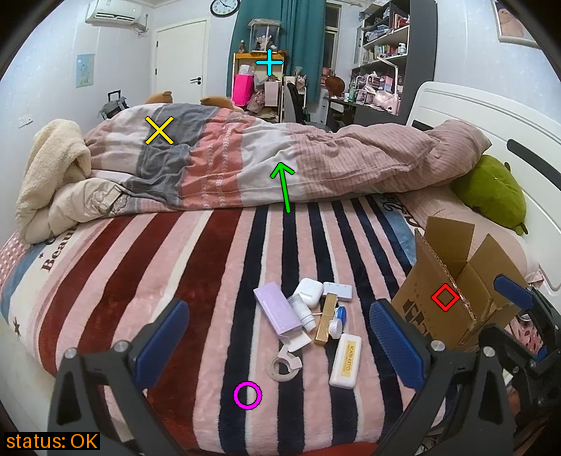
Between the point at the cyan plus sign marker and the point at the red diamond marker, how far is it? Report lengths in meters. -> 2.960
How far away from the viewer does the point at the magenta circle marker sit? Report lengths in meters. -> 0.213
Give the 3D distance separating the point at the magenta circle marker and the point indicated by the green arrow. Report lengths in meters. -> 0.510
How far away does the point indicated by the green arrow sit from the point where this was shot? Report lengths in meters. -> 0.542
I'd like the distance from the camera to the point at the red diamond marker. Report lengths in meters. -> 0.189
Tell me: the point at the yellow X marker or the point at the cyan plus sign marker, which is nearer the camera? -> point at the yellow X marker
